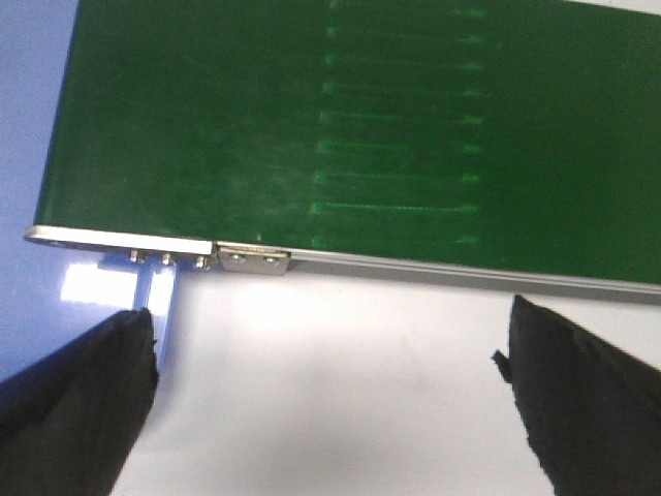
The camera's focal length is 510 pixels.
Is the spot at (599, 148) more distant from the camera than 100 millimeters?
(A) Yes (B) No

A

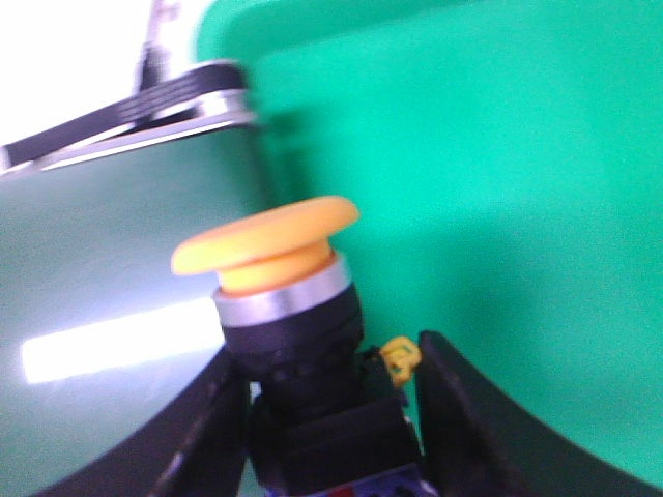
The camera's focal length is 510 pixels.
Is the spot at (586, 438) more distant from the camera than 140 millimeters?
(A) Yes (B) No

A

